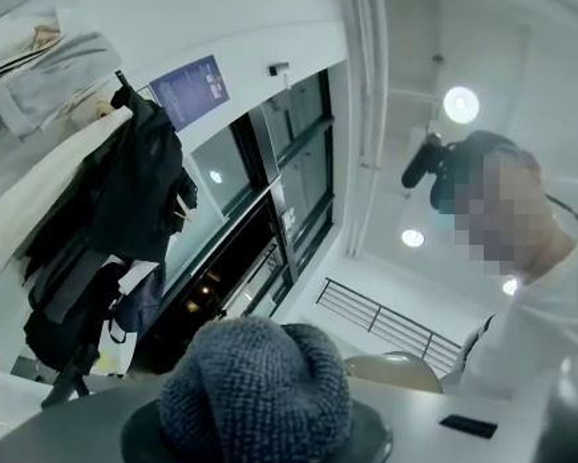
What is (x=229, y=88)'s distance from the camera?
3.681 feet

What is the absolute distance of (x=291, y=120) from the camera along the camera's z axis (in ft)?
8.44

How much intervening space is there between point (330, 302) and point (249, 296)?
2.80 meters

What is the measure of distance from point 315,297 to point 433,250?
10.000 feet

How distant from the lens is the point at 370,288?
16.582ft

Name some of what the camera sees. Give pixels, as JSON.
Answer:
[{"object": "grey cloth", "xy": [257, 410]}]

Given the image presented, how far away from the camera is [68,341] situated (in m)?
0.38

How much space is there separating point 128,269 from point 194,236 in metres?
1.01

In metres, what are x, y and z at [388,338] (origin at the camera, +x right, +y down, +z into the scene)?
(2.459, 2.417, 4.240)

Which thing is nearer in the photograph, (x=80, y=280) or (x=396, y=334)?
(x=80, y=280)

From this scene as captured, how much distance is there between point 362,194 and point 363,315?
9.294 feet

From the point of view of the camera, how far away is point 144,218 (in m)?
0.56

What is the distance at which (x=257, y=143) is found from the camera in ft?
6.09

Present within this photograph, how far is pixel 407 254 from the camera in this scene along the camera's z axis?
16.107ft

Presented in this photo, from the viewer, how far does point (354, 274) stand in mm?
5325

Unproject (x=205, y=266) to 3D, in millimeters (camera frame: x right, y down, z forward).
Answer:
(-776, 319, 1739)

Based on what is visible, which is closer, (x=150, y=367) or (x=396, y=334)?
(x=150, y=367)

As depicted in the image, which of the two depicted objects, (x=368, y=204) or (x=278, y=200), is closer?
(x=278, y=200)
